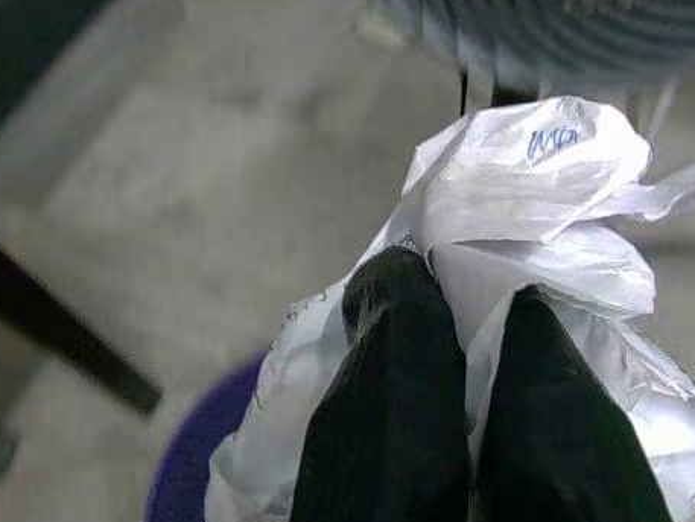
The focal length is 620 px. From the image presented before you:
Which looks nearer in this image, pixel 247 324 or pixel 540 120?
pixel 540 120

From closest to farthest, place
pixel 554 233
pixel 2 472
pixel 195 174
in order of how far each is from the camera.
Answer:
pixel 554 233 < pixel 2 472 < pixel 195 174

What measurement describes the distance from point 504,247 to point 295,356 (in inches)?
1.66

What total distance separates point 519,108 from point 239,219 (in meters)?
0.84

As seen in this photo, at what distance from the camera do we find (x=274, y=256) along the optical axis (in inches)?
35.25

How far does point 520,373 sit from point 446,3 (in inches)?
10.63

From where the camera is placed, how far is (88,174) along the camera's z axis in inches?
38.82

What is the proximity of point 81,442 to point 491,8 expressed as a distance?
76.3 cm

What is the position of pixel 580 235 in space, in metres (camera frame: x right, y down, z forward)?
(0.035, -0.004, 0.092)

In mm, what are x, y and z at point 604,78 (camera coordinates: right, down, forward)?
(121, -86, 283)

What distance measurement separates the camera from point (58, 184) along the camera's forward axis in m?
0.98

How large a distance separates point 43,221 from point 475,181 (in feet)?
3.21

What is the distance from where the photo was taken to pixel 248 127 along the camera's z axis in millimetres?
1006

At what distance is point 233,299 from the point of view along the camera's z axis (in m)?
0.87

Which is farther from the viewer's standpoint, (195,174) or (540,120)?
(195,174)

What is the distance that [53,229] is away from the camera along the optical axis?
947 millimetres

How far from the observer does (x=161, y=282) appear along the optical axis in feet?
2.94

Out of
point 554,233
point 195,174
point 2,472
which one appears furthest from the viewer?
point 195,174

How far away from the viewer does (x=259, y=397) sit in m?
0.11

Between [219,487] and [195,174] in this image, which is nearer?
[219,487]

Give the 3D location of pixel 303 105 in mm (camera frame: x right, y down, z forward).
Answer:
(-71, -253, 1018)

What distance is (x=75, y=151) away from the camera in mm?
1008

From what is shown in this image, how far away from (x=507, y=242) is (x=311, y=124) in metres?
0.94
